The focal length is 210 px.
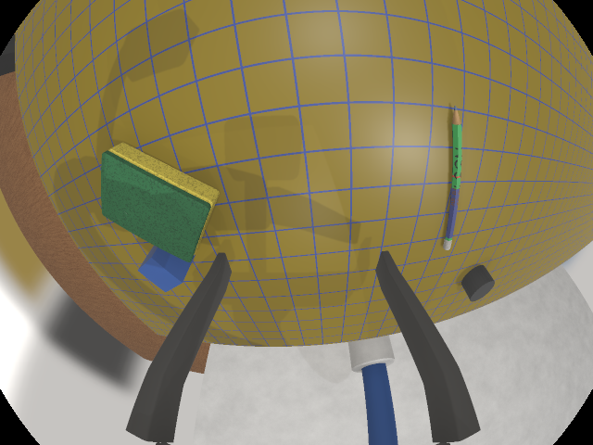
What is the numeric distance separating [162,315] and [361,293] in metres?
0.284

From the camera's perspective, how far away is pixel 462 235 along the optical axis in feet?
0.527

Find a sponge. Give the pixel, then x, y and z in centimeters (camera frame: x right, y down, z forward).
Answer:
[155,200], at (-9.0, -1.4, 11.3)

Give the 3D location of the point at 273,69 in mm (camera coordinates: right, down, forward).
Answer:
(-12, -82, 93)

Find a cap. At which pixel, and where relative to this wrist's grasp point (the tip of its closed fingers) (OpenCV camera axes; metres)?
[477,283], offset (0.209, 0.043, 0.036)

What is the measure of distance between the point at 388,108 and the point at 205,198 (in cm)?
12.4

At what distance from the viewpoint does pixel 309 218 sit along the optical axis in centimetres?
15.0

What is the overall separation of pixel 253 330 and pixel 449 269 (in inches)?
10.16

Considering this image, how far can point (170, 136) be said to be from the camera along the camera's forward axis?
0.369ft

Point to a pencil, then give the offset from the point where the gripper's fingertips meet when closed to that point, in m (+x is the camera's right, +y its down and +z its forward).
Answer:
(455,178), offset (0.111, -0.060, -0.020)

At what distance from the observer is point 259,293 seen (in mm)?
204

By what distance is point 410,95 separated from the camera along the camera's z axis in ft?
0.320

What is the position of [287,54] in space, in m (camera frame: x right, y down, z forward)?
(-0.005, -0.090, 0.088)

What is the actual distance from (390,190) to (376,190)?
11 mm

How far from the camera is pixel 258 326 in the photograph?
0.250 meters

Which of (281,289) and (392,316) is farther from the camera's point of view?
(392,316)

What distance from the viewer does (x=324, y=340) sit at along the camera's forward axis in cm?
27.8

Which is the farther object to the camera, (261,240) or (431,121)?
(261,240)

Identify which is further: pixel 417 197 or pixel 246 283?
pixel 246 283

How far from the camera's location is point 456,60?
0.257 feet

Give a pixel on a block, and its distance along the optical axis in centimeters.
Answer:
(164, 269), 13.9 centimeters
